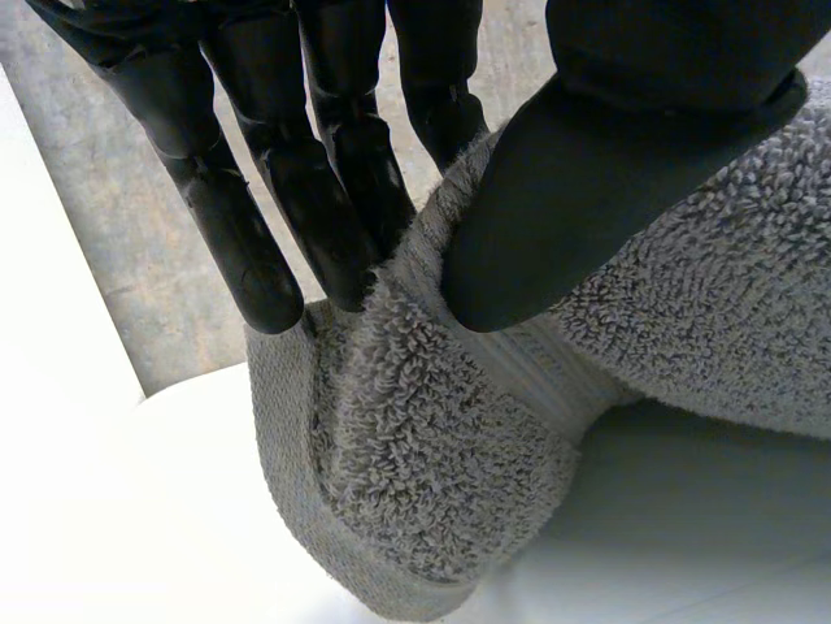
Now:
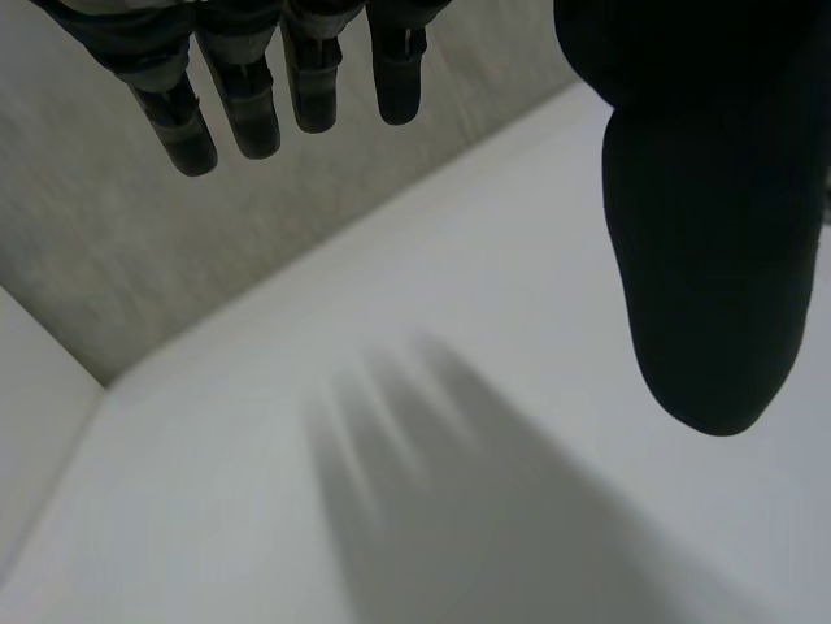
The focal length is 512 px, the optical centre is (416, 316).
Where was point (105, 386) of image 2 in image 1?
[147, 395]
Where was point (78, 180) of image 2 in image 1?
[188, 213]
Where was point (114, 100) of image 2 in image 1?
[240, 158]
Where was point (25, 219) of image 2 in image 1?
[135, 233]
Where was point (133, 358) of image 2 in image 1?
[178, 375]
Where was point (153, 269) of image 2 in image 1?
[223, 303]
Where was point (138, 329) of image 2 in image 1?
[192, 351]
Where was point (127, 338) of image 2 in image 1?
[180, 357]
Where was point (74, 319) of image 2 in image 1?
[143, 327]
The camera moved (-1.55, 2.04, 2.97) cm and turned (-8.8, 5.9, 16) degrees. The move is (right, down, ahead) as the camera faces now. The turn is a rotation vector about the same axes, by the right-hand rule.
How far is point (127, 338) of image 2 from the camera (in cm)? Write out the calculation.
In image 1: (180, 357)
Lens distortion: small
Corrected for the turn = (180, 357) rotated by (8.8, -5.9, -16) degrees = (127, 353)
Parallax in y = 353 - 338 = 15 px
Pixels from centre = 353 - 316 = 37 px
Depth = (focal length × move down - pixels from centre × move ahead) / parallax = (512 × 2.04 - 37 × 2.97) / 15 = (1044.48 - 109.89) / 15 = 934.59 / 15 = 62.3 cm
